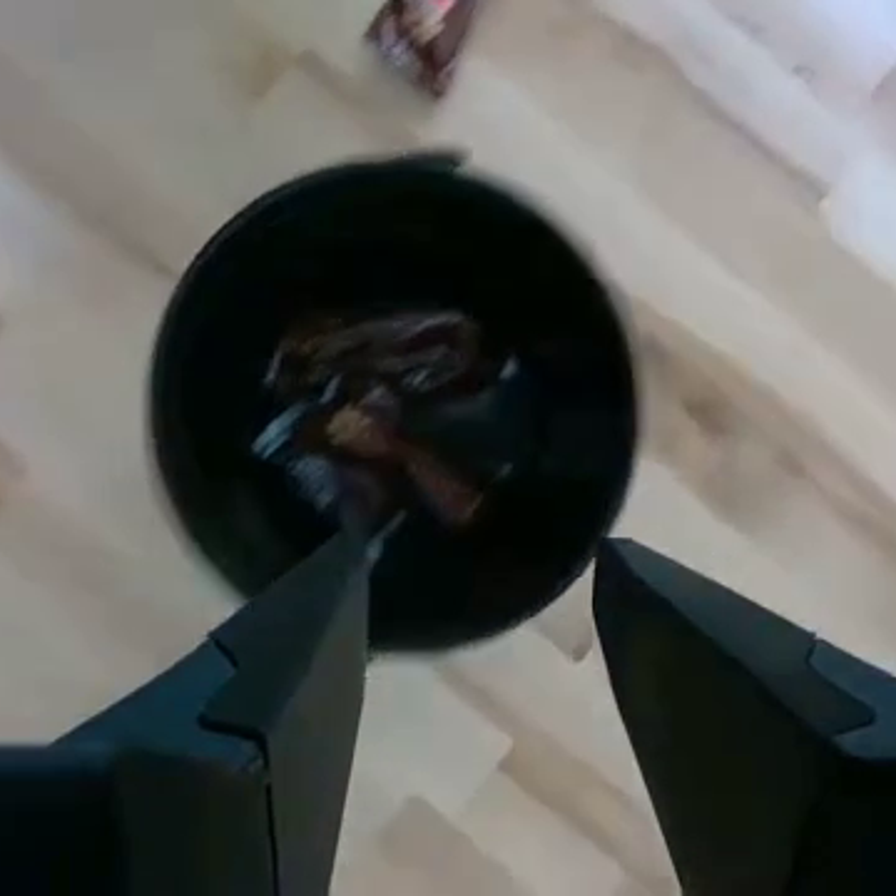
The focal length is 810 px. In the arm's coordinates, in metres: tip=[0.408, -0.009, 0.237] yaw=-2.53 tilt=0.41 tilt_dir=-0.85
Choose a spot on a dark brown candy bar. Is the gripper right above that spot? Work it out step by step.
Dark brown candy bar: at (424, 41)
Where the gripper would land: (480, 514)
Offset right in the picture ≈ -0.024 m
Offset up in the picture ≈ 0.200 m
Picture right, in the arm's axes = (cos(yaw), sin(yaw)) = (cos(-2.53), sin(-2.53)) = (-0.819, -0.574)
Picture up, in the arm's axes = (-sin(yaw), cos(yaw)) = (0.574, -0.819)
Move = offset right × picture right + offset up × picture up = -0.024 × (-0.819, -0.574) + 0.200 × (0.574, -0.819) = (0.134, -0.150) m
Goal = tip + move = (0.408, -0.009) + (0.134, -0.150) = (0.542, -0.159) m
Length of the move = √(0.134² + (-0.150)²) = 0.201 m
Lined up (within 0.02 m)? 0.201 ≥ 0.02, so no
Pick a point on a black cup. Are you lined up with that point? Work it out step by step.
Black cup: at (379, 235)
Where the gripper would land: (480, 514)
Offset right in the picture ≈ -0.037 m
Offset up in the picture ≈ 0.098 m
Picture right, in the arm's axes = (cos(yaw), sin(yaw)) = (cos(-2.53), sin(-2.53)) = (-0.819, -0.574)
Picture up, in the arm's axes = (-sin(yaw), cos(yaw)) = (0.574, -0.819)
Move = offset right × picture right + offset up × picture up = -0.037 × (-0.819, -0.574) + 0.098 × (0.574, -0.819) = (0.087, -0.059) m
Goal = tip + move = (0.408, -0.009) + (0.087, -0.059) = (0.495, -0.068) m
Length of the move = √(0.087² + (-0.059)²) = 0.105 m
Lined up (within 0.02 m)? 0.105 ≥ 0.02, so no
